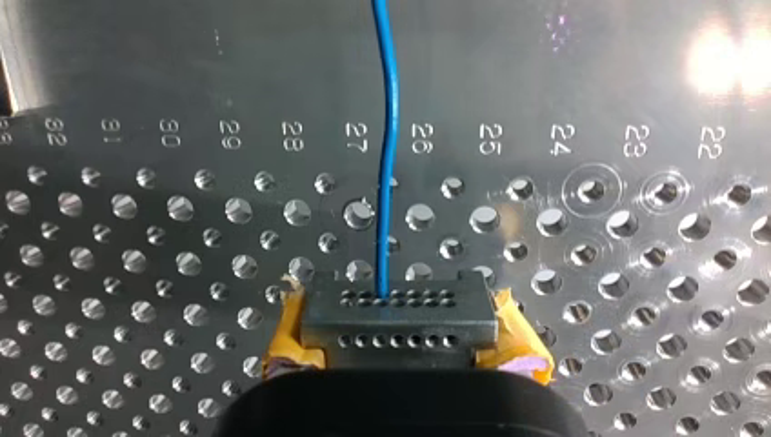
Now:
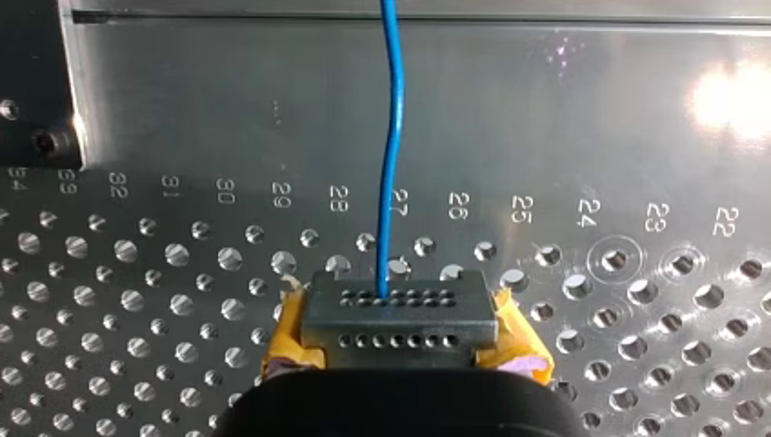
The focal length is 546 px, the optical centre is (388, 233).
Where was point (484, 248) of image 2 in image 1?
[452, 186]
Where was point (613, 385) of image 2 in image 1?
[595, 327]
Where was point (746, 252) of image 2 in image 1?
[734, 175]
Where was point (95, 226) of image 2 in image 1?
[36, 179]
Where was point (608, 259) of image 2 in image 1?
[585, 191]
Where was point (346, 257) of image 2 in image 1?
[305, 201]
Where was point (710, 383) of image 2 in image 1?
[697, 320]
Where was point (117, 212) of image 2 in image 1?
[57, 162]
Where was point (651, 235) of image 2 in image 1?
[631, 161]
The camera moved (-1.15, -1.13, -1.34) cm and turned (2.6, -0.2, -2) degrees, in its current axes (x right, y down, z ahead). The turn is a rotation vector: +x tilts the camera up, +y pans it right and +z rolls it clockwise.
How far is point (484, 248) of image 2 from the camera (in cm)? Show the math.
Same point in image 1: (452, 186)
Lens distortion: small
Corrected for the turn = (452, 186) rotated by (-2.6, 0.2, 2) degrees = (455, 213)
Parallax in y = 213 − 248 = -35 px
Pixels from centre = 213 − 233 = -20 px
Depth = (focal length × move down − pixels from centre × move ahead) ÷ parallax = (546 × (-1.13) − (-20) × (-1.34)) ÷ (-35) = (-616.98 − 26.8) ÷ (-35) = -643.78 ÷ (-35) = 18.4 cm
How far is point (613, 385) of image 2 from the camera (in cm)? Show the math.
Same point in image 1: (595, 327)
Lens distortion: small
Corrected for the turn = (595, 327) rotated by (-2.6, 0.2, 2) degrees = (595, 360)
Parallax in y = 360 − 385 = -25 px
Pixels from centre = 360 − 233 = 127 px
Depth = (focal length × move down − pixels from centre × move ahead) ÷ parallax = (546 × (-1.13) − 127 × (-1.34)) ÷ (-25) = (-616.98 − (-170.18)) ÷ (-25) = -446.8 ÷ (-25) = 17.9 cm
